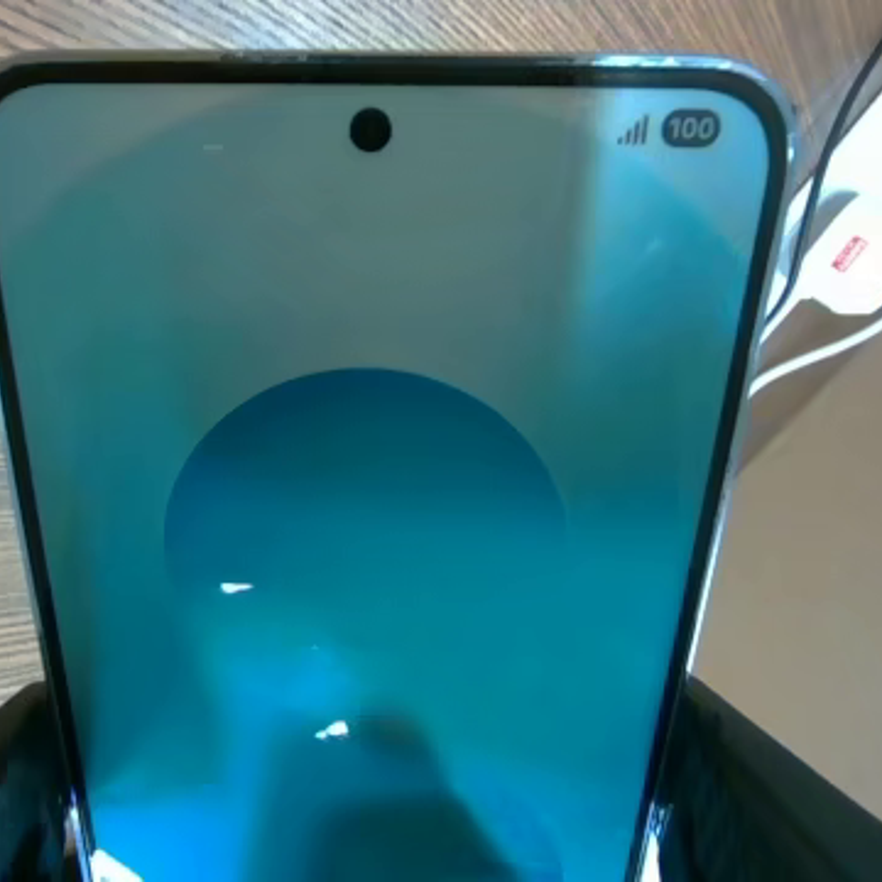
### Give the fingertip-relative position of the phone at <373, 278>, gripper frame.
0.2cm right, 5.5cm up, 0.3cm back

